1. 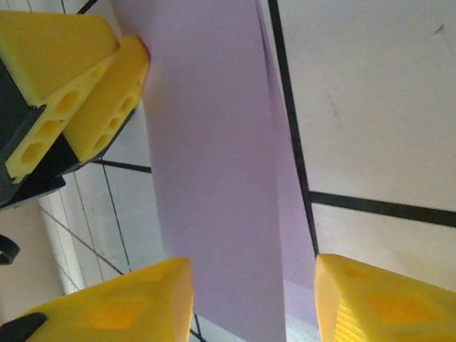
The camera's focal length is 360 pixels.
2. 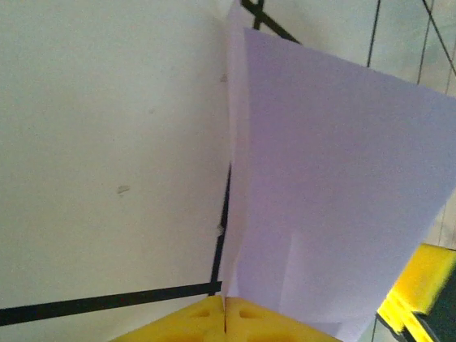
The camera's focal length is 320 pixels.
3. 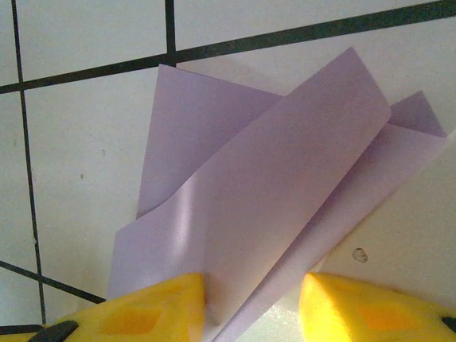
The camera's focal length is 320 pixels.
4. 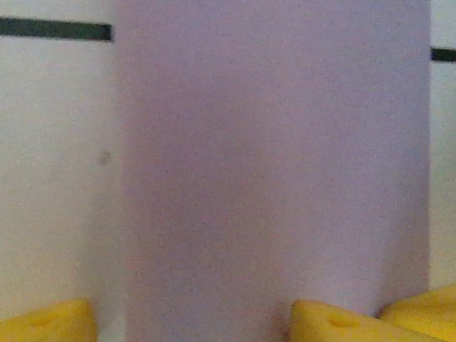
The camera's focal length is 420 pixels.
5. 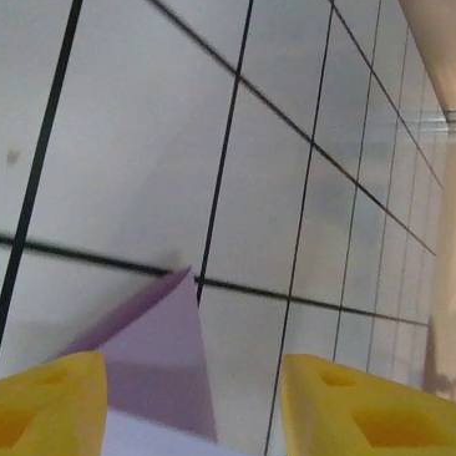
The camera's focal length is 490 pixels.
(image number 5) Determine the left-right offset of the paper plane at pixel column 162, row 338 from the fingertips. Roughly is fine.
left by 0.01 m
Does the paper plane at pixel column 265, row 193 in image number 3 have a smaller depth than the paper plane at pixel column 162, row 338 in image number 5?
yes
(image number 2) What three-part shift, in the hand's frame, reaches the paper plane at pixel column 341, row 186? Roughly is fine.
right by 0.05 m, up by 0.01 m, forward by 0.06 m
